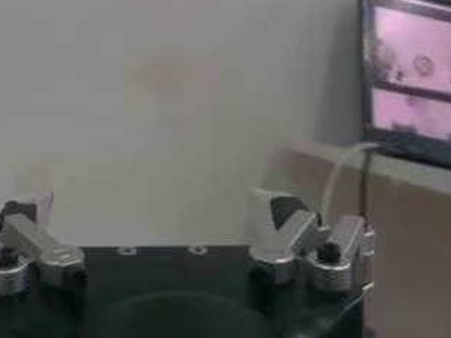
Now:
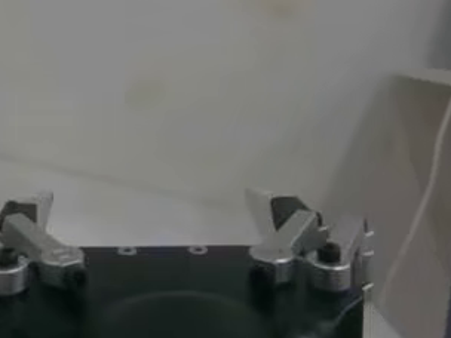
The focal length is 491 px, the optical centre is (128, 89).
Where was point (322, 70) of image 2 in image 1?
[217, 147]
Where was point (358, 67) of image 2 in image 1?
[251, 142]
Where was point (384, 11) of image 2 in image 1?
[271, 86]
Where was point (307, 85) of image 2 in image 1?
[204, 163]
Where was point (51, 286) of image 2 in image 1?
on the gripper
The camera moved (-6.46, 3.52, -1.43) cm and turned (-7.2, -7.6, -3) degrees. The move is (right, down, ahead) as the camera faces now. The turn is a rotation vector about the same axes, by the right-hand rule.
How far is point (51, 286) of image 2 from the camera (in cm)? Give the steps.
Match in image 1: it moves with the camera, so can't triangulate
Estimated depth ≈ 14.9 cm
